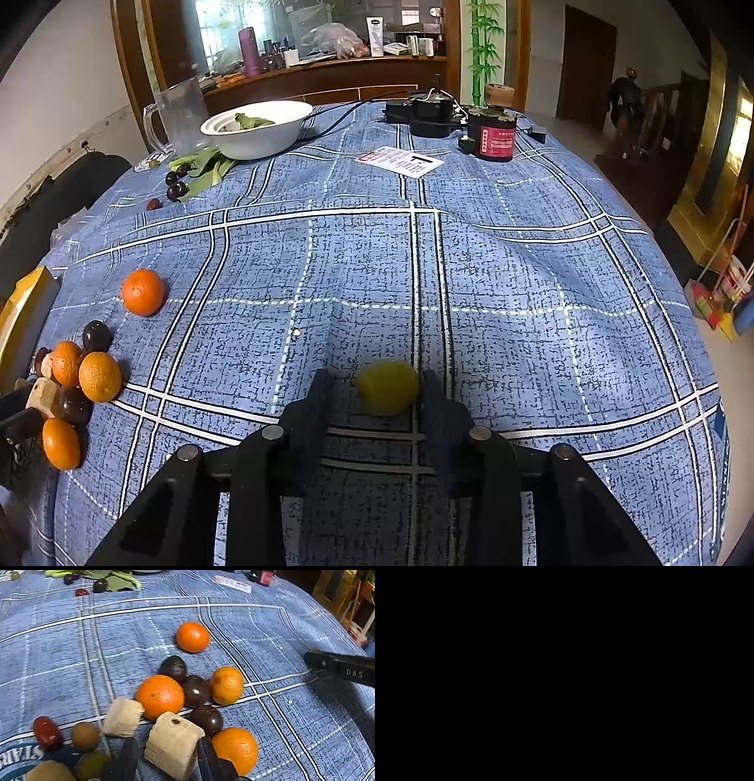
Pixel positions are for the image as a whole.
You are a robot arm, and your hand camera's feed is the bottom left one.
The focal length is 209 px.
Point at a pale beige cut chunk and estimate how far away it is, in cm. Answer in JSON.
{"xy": [173, 746], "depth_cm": 11.6}
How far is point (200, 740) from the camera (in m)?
0.11
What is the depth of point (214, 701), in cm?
18.3
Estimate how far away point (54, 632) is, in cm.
21.9
